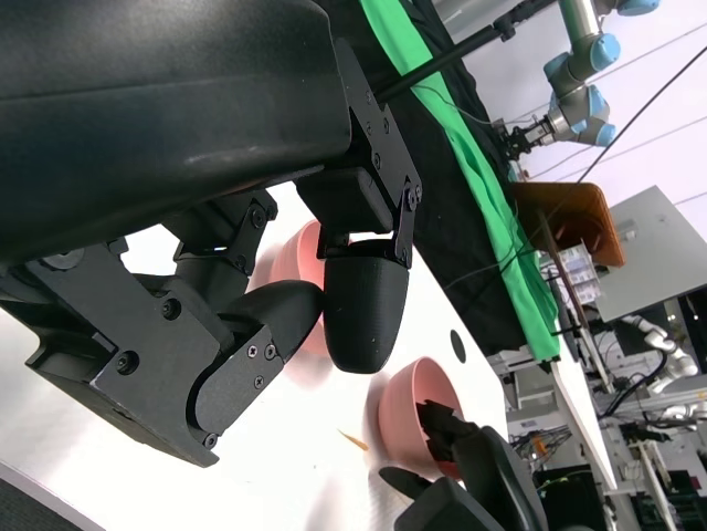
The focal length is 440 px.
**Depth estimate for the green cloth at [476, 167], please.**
941 millimeters

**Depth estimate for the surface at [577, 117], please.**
1203 millimeters

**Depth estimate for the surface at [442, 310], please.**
734 millimeters

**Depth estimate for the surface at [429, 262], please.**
1025 millimeters

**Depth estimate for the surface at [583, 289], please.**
1085 millimeters

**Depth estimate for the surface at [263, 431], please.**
301 millimeters

